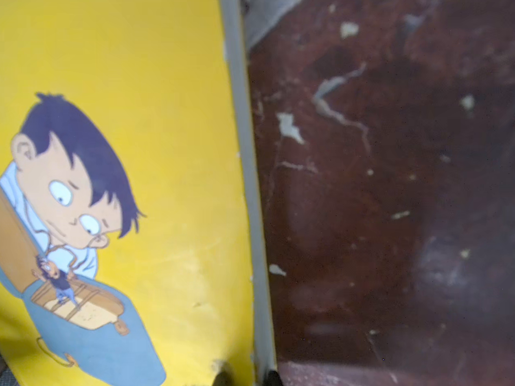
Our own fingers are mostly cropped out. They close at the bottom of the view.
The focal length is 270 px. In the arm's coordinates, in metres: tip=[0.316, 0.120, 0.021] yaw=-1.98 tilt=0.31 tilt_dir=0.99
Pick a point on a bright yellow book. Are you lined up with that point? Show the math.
Bright yellow book: pixel (55, 110)
Spot straight below the gripper: (246, 385)
Offset right in the image ≈ -0.053 m
Offset up in the image ≈ 0.082 m
Image right, in the arm's axes = (cos(yaw), sin(yaw)) = (cos(-1.98), sin(-1.98)) = (-0.398, -0.917)
Image up, in the arm's axes = (-sin(yaw), cos(yaw)) = (0.917, -0.398)
Move = offset right * image right + offset up * image up = -0.053 * (-0.398, -0.917) + 0.082 * (0.917, -0.398) = (0.096, 0.016) m
Goal = tip + move = (0.316, 0.120) + (0.096, 0.016) = (0.412, 0.136) m
Distance to move = sqrt(0.096^2 + 0.016^2) = 0.097 m
Lined up (within 0.02 m)? 0.097 >= 0.02, so no
